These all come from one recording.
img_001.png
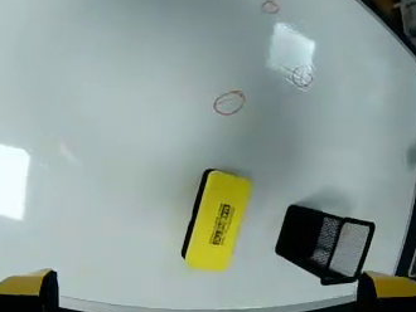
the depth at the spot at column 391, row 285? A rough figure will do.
The depth is 7 centimeters.
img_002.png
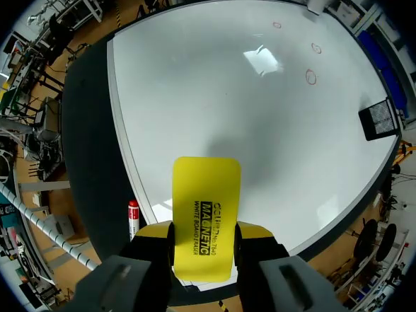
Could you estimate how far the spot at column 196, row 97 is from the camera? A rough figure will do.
Close to 20 centimeters.
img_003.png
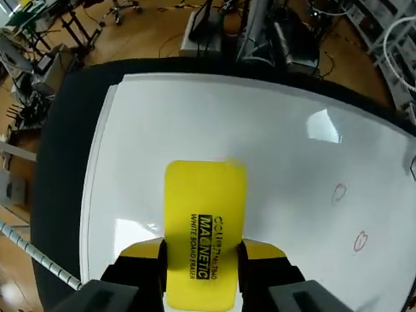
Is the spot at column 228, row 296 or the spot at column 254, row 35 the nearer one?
The spot at column 228, row 296 is the nearer one.
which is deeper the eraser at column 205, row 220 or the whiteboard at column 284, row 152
It's the whiteboard.
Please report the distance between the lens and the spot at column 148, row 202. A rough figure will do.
Around 22 centimeters.
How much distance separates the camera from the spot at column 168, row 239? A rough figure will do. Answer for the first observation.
Somewhere near 28 centimeters.
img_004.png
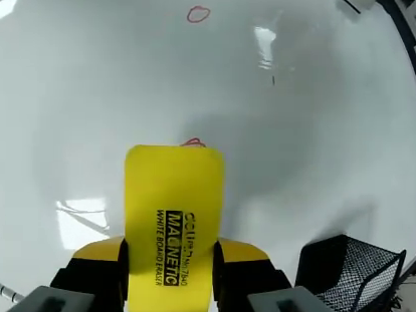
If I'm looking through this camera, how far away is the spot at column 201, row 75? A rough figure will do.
19 centimeters.
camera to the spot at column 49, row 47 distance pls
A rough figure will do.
Its depth is about 17 centimeters.
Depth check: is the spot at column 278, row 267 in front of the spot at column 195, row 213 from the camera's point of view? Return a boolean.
false
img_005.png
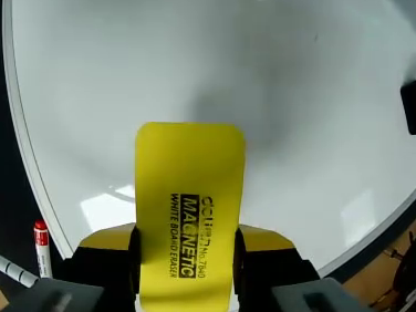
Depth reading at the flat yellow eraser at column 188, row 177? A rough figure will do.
I'd estimate 10 centimeters.
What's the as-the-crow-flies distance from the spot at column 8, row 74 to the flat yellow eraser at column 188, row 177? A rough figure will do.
roughly 25 centimeters
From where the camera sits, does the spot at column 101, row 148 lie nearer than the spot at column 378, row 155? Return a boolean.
true
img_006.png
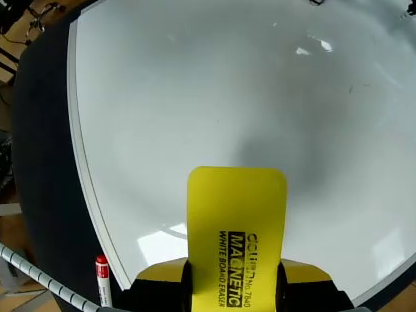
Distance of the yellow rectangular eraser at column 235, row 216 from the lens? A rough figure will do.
10 centimeters, roughly.
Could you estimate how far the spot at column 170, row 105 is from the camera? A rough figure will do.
Around 22 centimeters.
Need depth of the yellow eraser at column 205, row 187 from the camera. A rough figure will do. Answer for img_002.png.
The depth is 10 centimeters.
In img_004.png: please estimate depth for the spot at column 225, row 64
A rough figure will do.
Maybe 19 centimeters.
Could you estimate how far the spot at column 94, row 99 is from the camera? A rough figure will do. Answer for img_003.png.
It's roughly 26 centimeters from the lens.
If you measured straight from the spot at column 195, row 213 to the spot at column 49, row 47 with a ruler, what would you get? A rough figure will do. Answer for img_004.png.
Approximately 24 centimeters.
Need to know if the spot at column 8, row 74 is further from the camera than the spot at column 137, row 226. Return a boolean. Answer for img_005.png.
true
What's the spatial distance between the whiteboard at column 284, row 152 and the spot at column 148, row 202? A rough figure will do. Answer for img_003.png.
Somewhere around 19 centimeters.
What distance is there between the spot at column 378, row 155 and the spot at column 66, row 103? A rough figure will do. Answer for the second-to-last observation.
Approximately 36 centimeters.
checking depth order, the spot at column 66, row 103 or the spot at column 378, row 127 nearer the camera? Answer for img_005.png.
The spot at column 66, row 103 is in front.
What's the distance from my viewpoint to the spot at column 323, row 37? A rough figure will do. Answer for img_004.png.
The camera is 22 centimeters from the spot at column 323, row 37.
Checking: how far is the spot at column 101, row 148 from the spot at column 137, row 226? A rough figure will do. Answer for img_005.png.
About 13 centimeters, straight-line.
